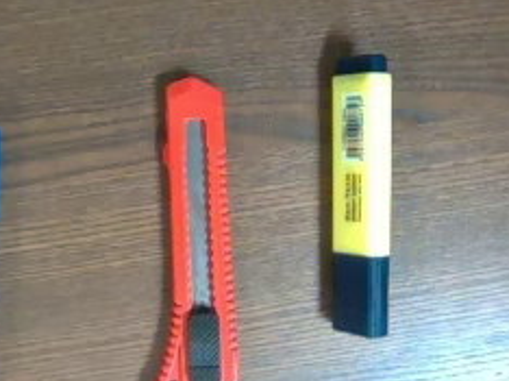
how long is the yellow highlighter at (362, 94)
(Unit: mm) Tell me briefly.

In real life, the yellow highlighter at (362, 94) is about 114 millimeters long.

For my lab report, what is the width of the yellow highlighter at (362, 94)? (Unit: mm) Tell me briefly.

The real width of the yellow highlighter at (362, 94) is roughly 23 millimeters.

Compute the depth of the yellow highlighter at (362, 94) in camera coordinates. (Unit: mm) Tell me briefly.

The estimated depth of the yellow highlighter at (362, 94) from the camera is 292 millimeters.

